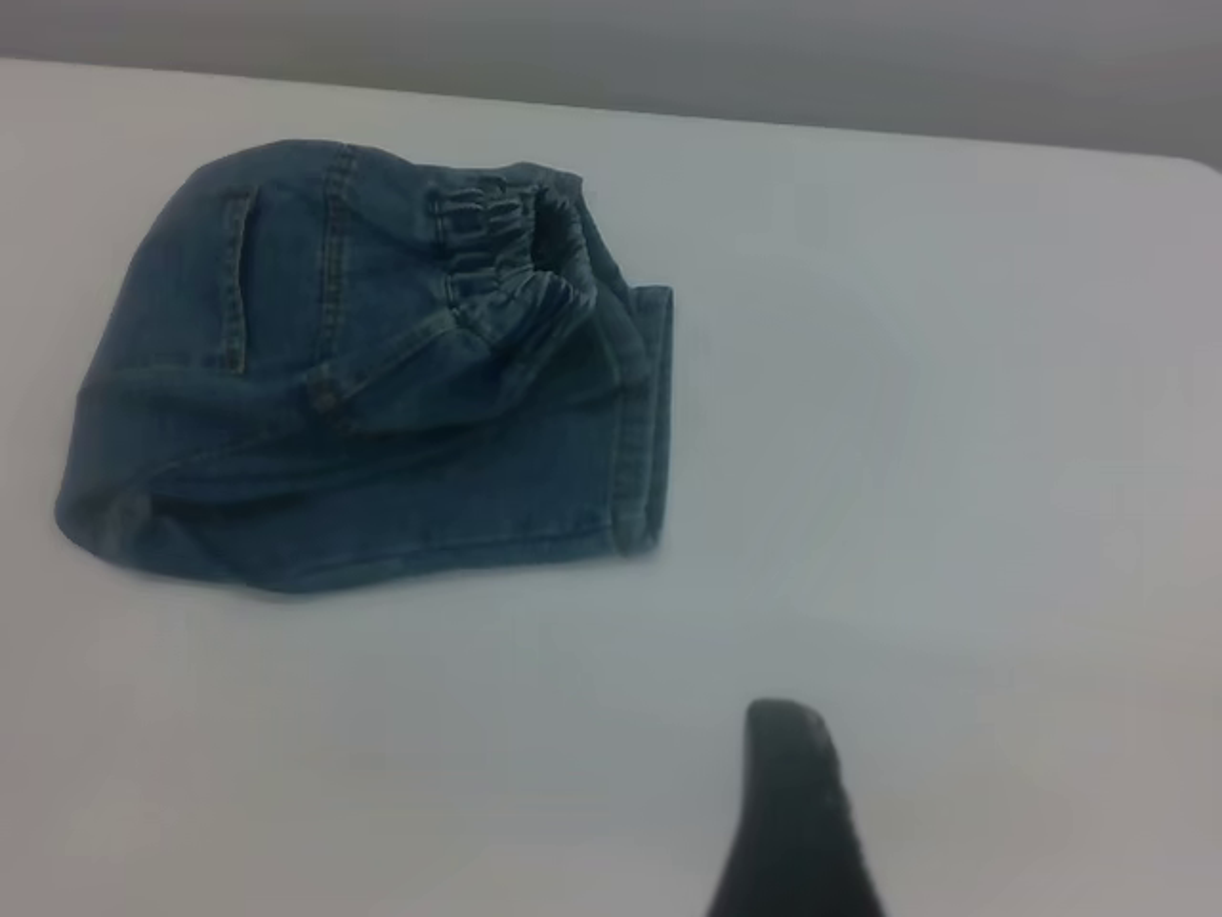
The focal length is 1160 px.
In a mirror-image copy of the picture, is the pocket at x=180, y=310 farther right than the denim at x=375, y=367?
1) no
2) yes
Answer: 2
In a swap of the denim at x=375, y=367 and the pocket at x=180, y=310, is the denim at x=375, y=367's trip across the image toward the left or right?
1) right
2) left
Answer: 2
